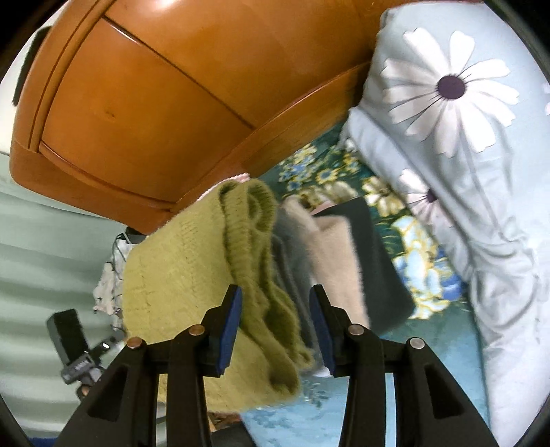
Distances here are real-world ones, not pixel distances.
Report the point-to-point distance between point <452, 252> and point <389, 120>.
=> 24.4cm.
Is point <103, 299> nearer than 200cm to the camera or not?
=> Yep.
So how far away from us is point <428, 174> in this picture?
=> 25.3cm.
